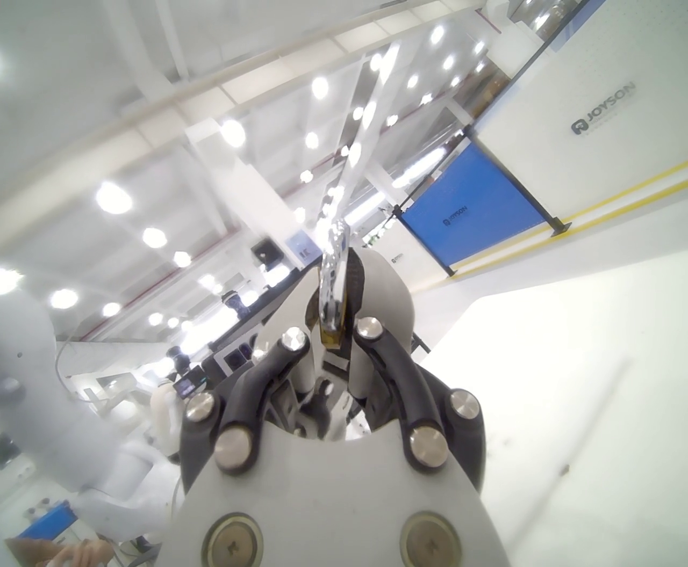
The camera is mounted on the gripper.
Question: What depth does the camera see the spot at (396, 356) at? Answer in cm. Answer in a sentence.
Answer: The spot at (396, 356) appears at a camera distance of 8cm.

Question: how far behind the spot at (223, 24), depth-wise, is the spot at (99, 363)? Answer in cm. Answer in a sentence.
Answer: The spot at (99, 363) sits deeper in the scene than the spot at (223, 24), by 217cm.

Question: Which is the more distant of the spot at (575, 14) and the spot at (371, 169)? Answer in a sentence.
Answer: Measured from the camera, the farther of the spot at (575, 14) and the spot at (371, 169) is the spot at (371, 169).

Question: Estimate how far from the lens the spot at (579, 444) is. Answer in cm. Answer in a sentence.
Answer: The camera sees the spot at (579, 444) at a depth of 24cm.

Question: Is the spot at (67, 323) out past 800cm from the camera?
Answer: nope

